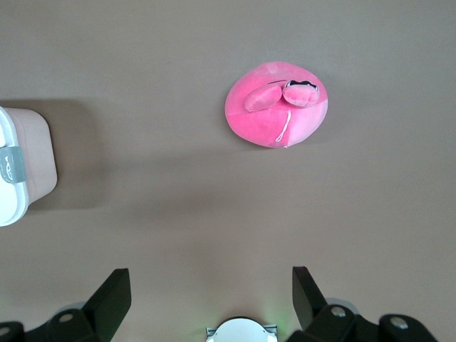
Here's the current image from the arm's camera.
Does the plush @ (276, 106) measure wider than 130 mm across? yep
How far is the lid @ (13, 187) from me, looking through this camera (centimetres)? 49 cm
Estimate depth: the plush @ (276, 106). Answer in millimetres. 444 mm
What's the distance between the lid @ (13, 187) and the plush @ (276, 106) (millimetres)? 487 mm
